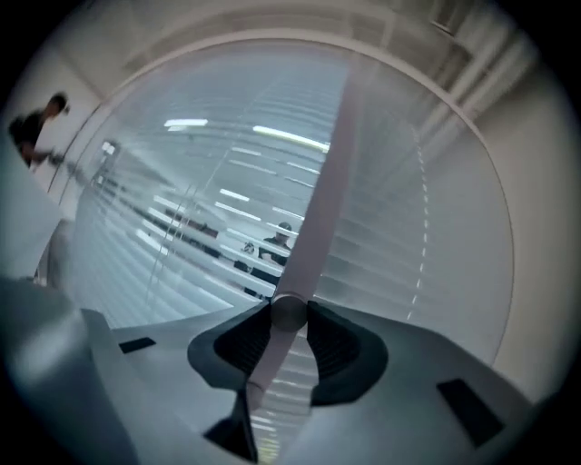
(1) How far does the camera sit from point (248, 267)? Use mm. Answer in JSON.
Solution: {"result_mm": 144}
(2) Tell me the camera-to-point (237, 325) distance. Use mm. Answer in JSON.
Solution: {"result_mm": 65}
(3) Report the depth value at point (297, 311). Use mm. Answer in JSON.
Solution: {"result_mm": 100}
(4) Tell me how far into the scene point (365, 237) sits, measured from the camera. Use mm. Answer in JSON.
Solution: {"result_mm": 151}
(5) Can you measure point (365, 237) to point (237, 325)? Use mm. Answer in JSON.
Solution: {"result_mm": 154}
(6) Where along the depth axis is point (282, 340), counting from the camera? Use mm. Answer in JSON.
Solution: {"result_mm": 101}
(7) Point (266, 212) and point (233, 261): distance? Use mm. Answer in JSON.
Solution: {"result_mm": 66}
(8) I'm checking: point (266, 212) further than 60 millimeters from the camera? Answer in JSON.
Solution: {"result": true}
